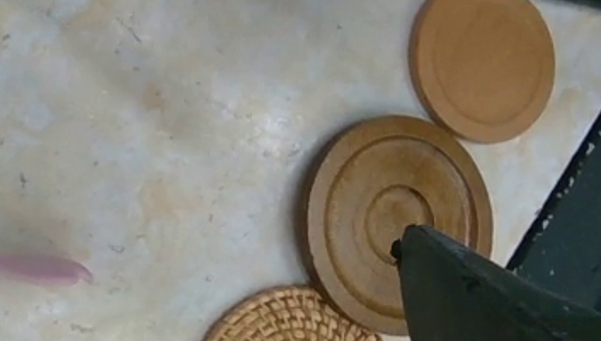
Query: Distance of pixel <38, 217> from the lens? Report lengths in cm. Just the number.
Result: 31.6
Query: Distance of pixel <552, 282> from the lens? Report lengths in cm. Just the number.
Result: 43.5
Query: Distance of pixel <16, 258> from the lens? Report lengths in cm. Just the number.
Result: 31.2
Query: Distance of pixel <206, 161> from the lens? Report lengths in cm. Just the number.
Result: 35.2
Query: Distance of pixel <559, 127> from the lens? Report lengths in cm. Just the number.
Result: 44.3
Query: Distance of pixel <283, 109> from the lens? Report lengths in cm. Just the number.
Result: 37.0
